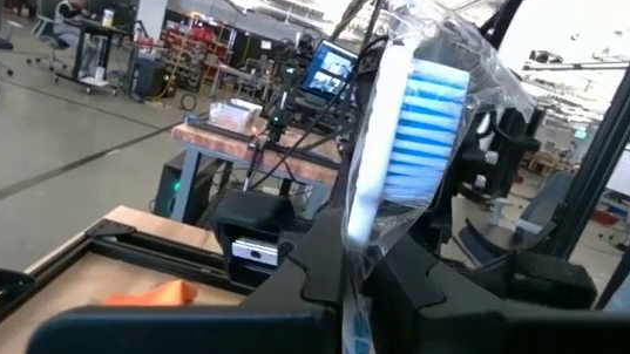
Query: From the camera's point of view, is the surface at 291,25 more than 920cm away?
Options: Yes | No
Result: No
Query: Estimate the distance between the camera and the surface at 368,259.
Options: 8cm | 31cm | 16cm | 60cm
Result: 8cm
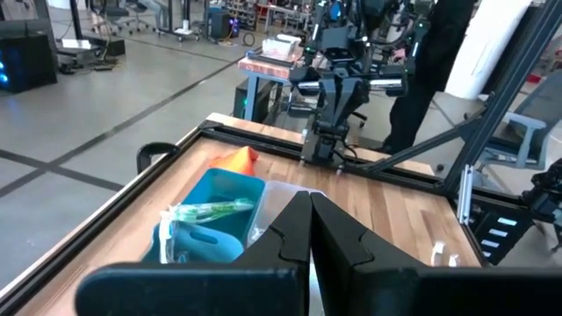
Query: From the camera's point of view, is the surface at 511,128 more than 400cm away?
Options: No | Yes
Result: No
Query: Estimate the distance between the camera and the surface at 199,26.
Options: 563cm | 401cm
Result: 563cm
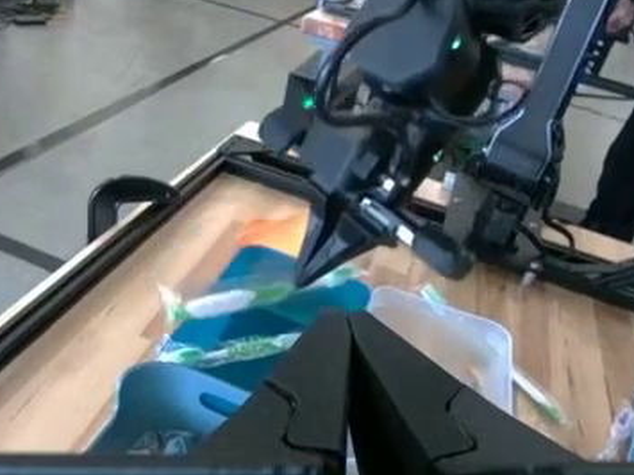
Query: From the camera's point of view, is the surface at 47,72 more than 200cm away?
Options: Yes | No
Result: Yes
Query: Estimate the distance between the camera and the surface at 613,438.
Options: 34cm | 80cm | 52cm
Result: 52cm
